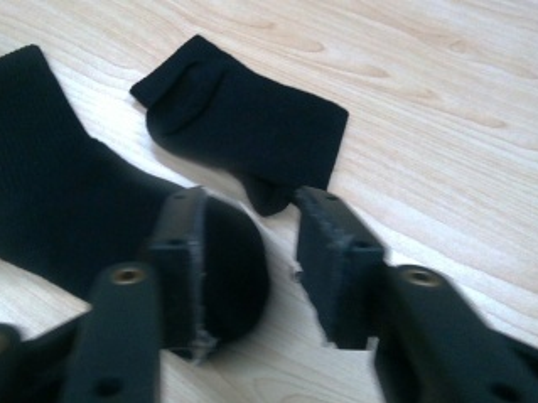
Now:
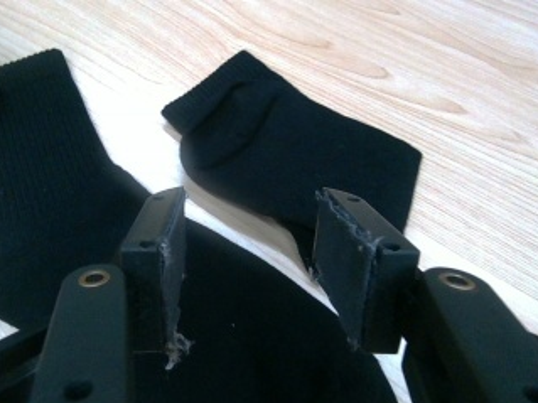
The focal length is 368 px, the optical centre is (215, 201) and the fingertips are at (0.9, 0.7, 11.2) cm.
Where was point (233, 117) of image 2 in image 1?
[189, 91]
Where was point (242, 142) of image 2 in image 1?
[197, 111]
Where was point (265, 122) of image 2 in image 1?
[216, 93]
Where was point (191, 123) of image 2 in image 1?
[154, 98]
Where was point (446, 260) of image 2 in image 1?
[367, 196]
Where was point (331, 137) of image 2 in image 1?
[273, 103]
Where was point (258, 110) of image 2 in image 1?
[210, 84]
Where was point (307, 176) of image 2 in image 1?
[253, 135]
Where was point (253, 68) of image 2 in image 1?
[206, 49]
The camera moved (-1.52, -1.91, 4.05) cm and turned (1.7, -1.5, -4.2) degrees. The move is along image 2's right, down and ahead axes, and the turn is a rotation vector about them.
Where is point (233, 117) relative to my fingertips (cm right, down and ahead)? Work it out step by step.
In image 1: (189, 91)
Lens distortion: small
With the camera's turn undone = (189, 91) rotated by (-1.7, 1.5, 4.2) degrees = (206, 102)
Disparity in x = 206 - 233 = -27 px
Pixels from centre = 206 - 215 = -9 px
Depth = (focal length · move right - pixels from centre · move ahead) / disparity = (368 · (-1.52) - (-9) · 4.05) / (-27) = (-559.36 - (-36.45)) / (-27) = -522.91 / (-27) = 19.4 cm
Right of the camera = (x - centre x) · depth / focal length = (233 - 215) · 19.4 / 368 = 0.9 cm
Down from the camera = (y - centre y) · depth / focal length = (117 - 201) · 19.4 / 368 = -4.4 cm
From the fingertips = (right, down, depth) - fingertips = (0.9, -4.4, 19.4) - (0.9, 0.7, 11.2) = (0.0, -5.1, 8.2) cm
Between the fingers? no
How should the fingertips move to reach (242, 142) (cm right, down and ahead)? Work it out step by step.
In image 1: (197, 111)
Lens distortion: small
With the camera's turn undone = (197, 111) rotated by (-1.7, 1.5, 4.2) degrees = (213, 122)
Disparity in x = 213 - 242 = -29 px
Pixels from centre = 213 - 215 = -2 px
Depth = (focal length · move right - pixels from centre · move ahead) / disparity = (368 · (-1.52) - (-2) · 4.05) / (-29) = (-559.36 - (-8.1)) / (-29) = -551.26 / (-29) = 19.0 cm
Right of the camera = (x - centre x) · depth / focal length = (242 - 215) · 19.0 / 368 = 1.4 cm
Down from the camera = (y - centre y) · depth / focal length = (142 - 201) · 19.0 / 368 = -3.0 cm
From the fingertips = (right, down, depth) - fingertips = (1.4, -3.0, 19.0) - (0.9, 0.7, 11.2) = (0.5, -3.7, 7.8) cm
Between the fingers? no
